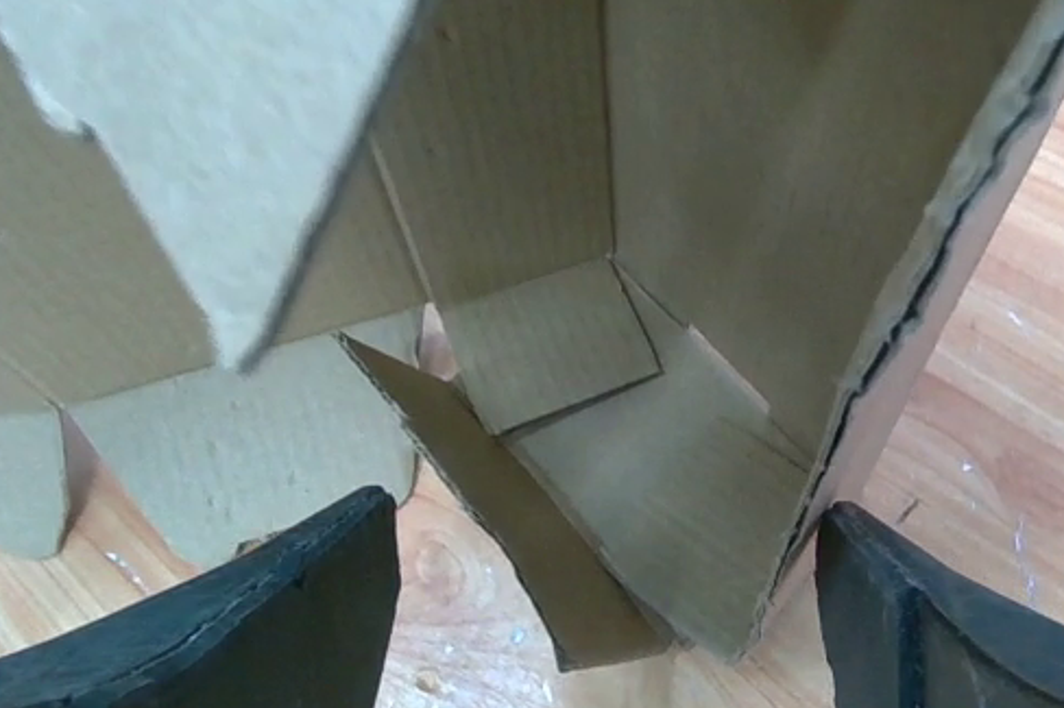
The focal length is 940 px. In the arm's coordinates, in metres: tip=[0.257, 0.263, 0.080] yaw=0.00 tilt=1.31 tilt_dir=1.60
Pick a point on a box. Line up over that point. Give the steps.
Box: at (7, 247)
Where the gripper would land: (652, 601)
Offset right in the image ~ -0.113 m
Offset up in the image ~ 0.052 m
Image right, in the arm's axes = (cos(yaw), sin(yaw)) = (cos(0.00), sin(0.00)) = (1.000, 0.000)
Image up, in the arm's axes = (-sin(yaw), cos(yaw)) = (0.000, 1.000)
Move = offset right * image right + offset up * image up = -0.113 * (1.000, 0.000) + 0.052 * (0.000, 1.000) = (-0.113, 0.052) m
New position = tip + move = (0.257, 0.263) + (-0.113, 0.052) = (0.144, 0.315) m
Distance to move = sqrt((-0.113)**2 + 0.052**2) = 0.124 m
Lined up to begin with (within 0.02 m)? 0.124 >= 0.02, so no
